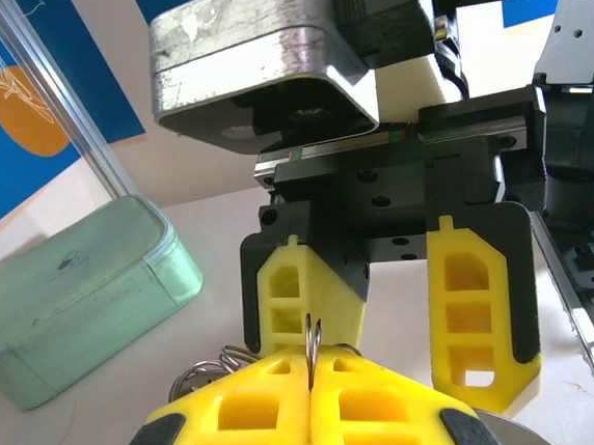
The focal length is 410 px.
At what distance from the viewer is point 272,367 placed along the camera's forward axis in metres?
0.082

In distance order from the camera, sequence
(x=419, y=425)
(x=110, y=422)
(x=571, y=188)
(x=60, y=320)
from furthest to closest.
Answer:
(x=60, y=320) → (x=110, y=422) → (x=571, y=188) → (x=419, y=425)

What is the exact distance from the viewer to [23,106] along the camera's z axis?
723 millimetres

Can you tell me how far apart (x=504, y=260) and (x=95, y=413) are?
17.79 inches

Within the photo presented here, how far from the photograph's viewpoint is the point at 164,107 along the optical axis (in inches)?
3.35

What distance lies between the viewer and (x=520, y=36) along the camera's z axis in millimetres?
585

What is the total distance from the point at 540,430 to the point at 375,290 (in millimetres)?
189

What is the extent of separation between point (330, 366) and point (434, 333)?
0.038 meters

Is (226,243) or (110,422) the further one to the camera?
(226,243)

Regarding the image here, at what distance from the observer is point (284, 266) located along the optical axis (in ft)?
0.423

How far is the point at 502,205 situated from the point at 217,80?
7.6 centimetres

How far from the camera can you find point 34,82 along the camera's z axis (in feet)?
2.457

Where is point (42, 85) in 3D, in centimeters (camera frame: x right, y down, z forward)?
(-47.1, -25.3, 75.5)

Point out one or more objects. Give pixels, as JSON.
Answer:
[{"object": "keyring", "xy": [313, 339]}]

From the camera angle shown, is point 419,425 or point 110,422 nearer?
point 419,425

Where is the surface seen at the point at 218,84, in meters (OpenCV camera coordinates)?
(-0.015, -0.027, 0.079)

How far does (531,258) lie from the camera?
98 mm

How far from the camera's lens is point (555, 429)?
0.265m
